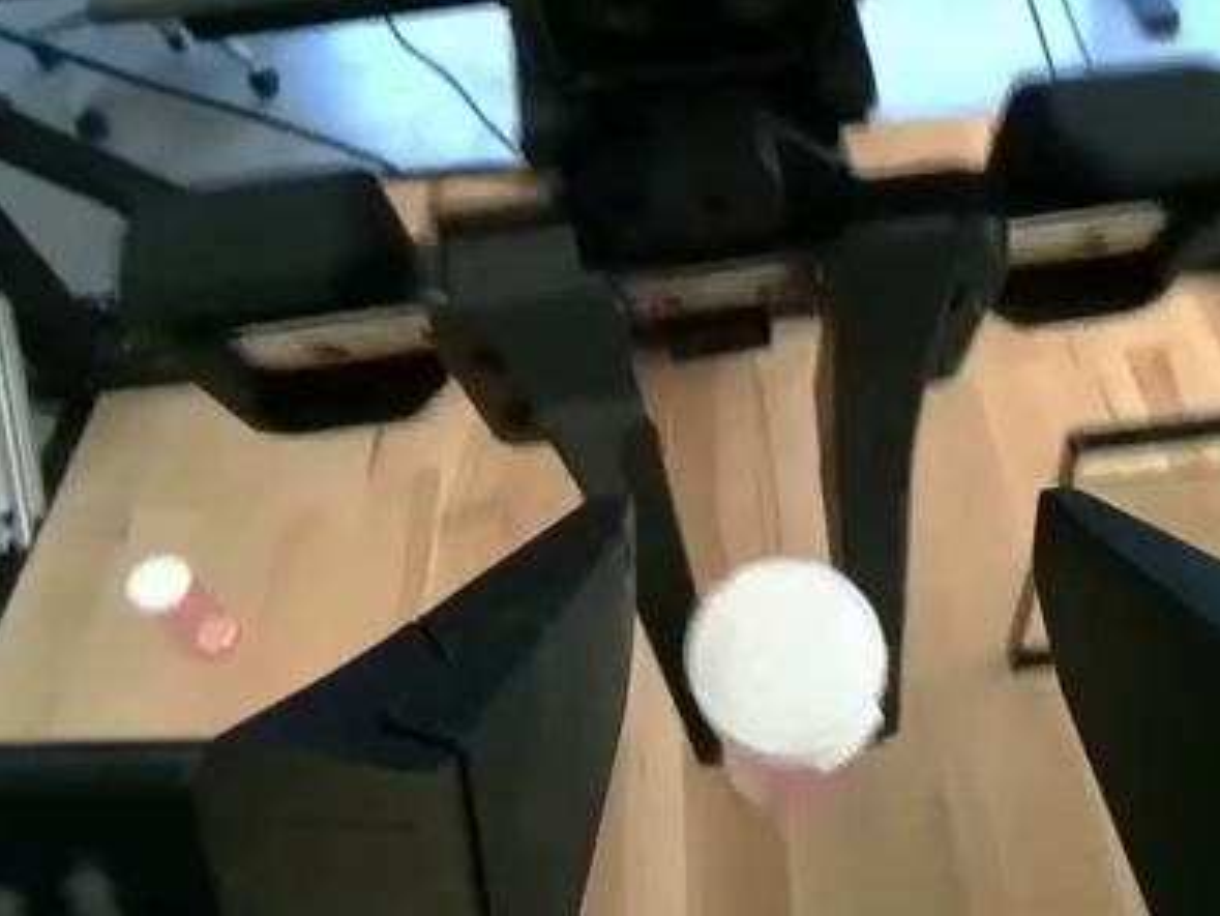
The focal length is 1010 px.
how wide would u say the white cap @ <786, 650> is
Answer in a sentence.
To fit around the white cap @ <786, 650>, the fingers should spread 0.025 meters.

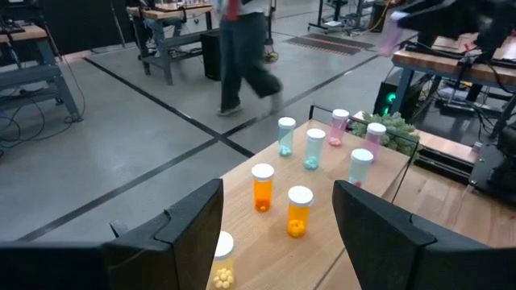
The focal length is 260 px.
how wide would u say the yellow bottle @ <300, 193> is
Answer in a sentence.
To fit around the yellow bottle @ <300, 193>, the fingers should spread 0.022 meters.

